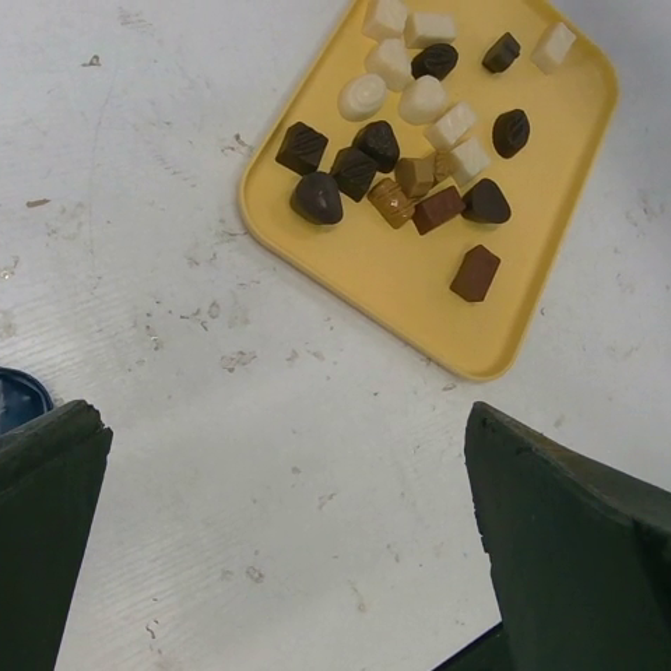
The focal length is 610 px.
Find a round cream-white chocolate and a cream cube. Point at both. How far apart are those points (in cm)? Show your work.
Round cream-white chocolate: at (362, 94), depth ≈ 39.5 cm
Cream cube: at (445, 132), depth ≈ 41.6 cm
Difference in the image plane ≈ 6.1 cm
Depth difference = 41.6 - 39.5 = 2.1 cm
Distance = sqrt(difference in the image plane^2 + depth difference^2) = sqrt(6.1^2 + 2.1^2) = 6.5 cm
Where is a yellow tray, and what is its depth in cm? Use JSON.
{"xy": [387, 269], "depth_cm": 40.1}
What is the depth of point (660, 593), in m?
0.065
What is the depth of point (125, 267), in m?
0.341
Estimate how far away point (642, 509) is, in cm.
7.9
